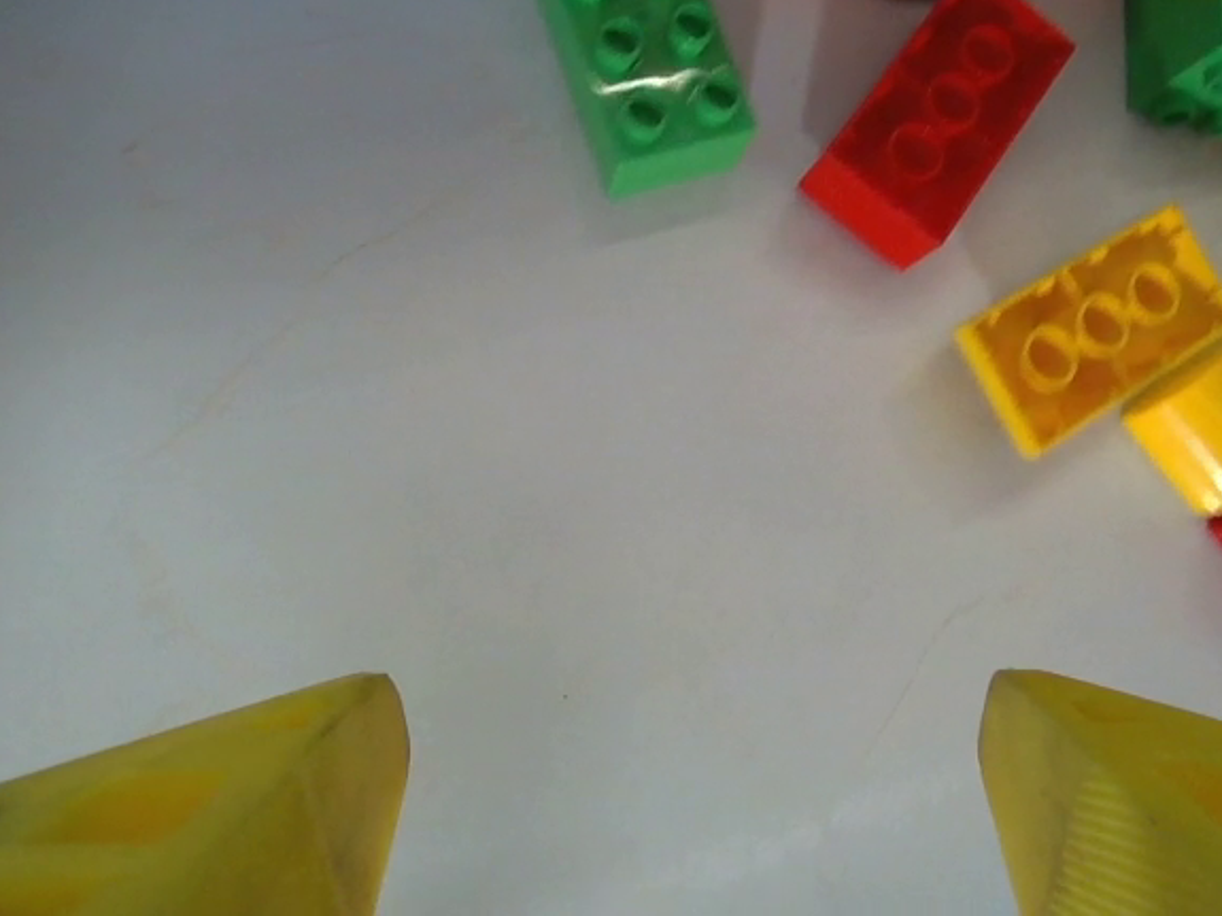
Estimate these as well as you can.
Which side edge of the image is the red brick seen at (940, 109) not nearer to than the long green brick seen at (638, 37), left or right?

Left

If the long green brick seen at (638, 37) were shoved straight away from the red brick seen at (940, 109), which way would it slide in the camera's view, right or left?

Left

